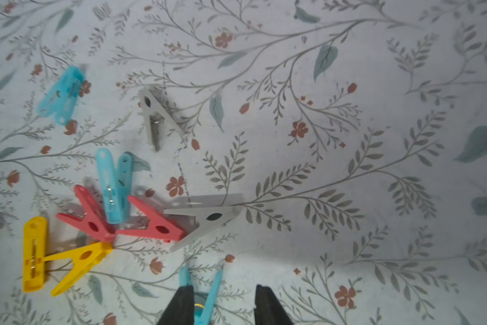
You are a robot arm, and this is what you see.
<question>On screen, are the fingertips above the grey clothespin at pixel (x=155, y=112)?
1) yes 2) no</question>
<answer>2</answer>
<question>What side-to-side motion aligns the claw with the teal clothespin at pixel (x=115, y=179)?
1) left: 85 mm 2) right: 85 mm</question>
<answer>1</answer>
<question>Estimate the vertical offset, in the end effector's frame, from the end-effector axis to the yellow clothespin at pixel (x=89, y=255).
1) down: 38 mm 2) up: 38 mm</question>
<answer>1</answer>
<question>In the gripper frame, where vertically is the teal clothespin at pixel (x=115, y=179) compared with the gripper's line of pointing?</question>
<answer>up: 17 mm</answer>
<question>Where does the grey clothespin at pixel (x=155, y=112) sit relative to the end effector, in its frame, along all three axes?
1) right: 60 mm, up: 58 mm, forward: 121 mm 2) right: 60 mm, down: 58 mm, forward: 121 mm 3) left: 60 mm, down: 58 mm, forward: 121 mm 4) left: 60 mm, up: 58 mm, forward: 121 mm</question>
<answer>4</answer>
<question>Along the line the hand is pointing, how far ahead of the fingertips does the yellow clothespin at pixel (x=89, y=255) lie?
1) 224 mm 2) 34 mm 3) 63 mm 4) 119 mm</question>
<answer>3</answer>
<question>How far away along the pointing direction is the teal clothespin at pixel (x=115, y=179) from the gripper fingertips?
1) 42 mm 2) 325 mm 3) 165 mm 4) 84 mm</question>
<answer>4</answer>
